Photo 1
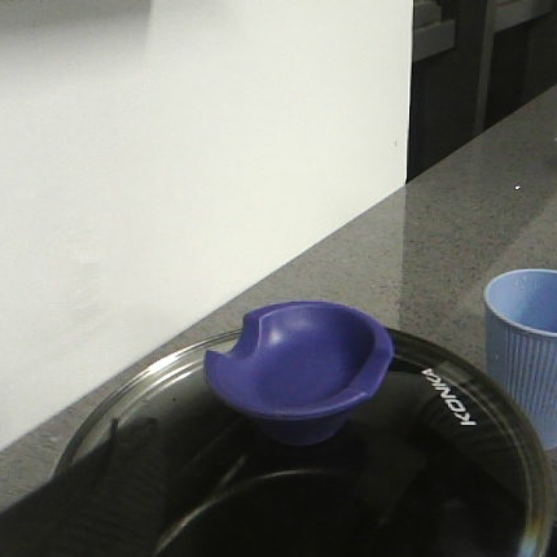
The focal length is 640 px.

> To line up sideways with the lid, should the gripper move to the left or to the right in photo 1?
right
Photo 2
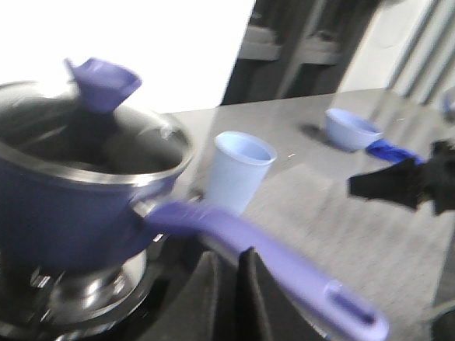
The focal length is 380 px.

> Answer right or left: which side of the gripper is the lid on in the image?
left
